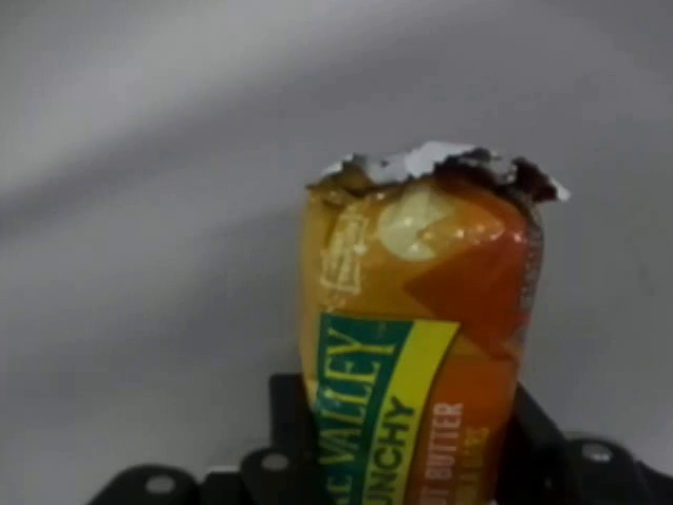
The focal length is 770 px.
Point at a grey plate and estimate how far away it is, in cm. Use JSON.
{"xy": [110, 110], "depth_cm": 17.6}
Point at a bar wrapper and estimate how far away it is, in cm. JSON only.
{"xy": [419, 223], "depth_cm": 12.6}
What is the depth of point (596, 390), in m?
0.20
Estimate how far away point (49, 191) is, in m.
0.19
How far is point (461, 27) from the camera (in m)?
0.16
